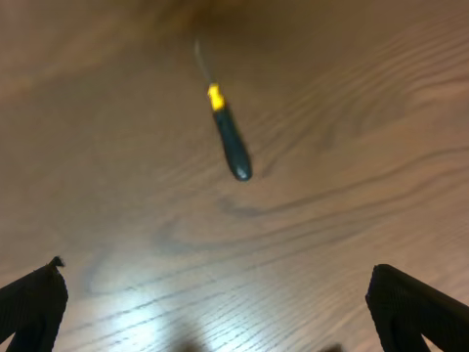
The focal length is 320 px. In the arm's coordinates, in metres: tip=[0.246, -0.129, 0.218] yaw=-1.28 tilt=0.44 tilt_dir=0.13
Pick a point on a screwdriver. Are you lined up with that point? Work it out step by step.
Screwdriver: at (237, 156)
Where the gripper would land: (198, 209)
Offset right in the image ≈ 0.038 m
Offset up in the image ≈ 0.053 m
Image right, in the arm's axes = (cos(yaw), sin(yaw)) = (cos(-1.28), sin(-1.28)) = (0.287, -0.958)
Image up, in the arm's axes = (-sin(yaw), cos(yaw)) = (0.958, 0.287)
Move = offset right × image right + offset up × image up = 0.038 × (0.287, -0.958) + 0.053 × (0.958, 0.287) = (0.062, -0.021) m
Target = tip + move = (0.246, -0.129) + (0.062, -0.021) = (0.308, -0.150) m
Distance to move = √(0.062² + (-0.021)²) = 0.065 m
Lined up (within 0.02 m)? 0.065 ≥ 0.02, so no
